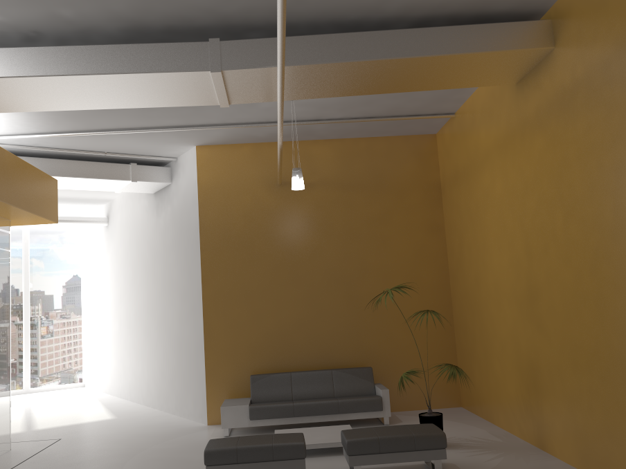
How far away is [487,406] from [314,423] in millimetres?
2533

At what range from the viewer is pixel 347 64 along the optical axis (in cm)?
594

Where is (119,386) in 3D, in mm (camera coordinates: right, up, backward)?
(-4300, -3375, -13607)

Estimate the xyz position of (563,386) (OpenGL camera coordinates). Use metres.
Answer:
(2.53, -1.54, -6.28)

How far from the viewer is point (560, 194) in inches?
239

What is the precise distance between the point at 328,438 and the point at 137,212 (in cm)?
712

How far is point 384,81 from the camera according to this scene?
6488 mm

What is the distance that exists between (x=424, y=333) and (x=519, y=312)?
283 centimetres

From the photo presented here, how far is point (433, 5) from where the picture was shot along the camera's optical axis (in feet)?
19.1

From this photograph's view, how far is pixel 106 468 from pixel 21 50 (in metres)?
4.75

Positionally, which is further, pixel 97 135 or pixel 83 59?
pixel 97 135

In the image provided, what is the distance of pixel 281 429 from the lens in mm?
8144

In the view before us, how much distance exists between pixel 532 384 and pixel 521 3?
4119 mm

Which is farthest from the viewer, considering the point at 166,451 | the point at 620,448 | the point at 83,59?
the point at 166,451

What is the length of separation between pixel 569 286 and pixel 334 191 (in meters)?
4.83

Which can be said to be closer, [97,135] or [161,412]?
[97,135]

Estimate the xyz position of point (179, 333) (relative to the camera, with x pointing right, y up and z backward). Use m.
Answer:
(-2.31, -1.71, -10.63)

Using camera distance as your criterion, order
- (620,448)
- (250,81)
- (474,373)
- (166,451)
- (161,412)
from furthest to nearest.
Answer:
(161,412) → (474,373) → (166,451) → (250,81) → (620,448)

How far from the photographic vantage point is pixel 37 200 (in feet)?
28.9

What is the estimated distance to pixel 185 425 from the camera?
970 cm

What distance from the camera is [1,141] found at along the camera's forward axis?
917 centimetres

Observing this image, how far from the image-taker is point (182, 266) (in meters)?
10.6

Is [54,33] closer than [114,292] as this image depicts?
Yes
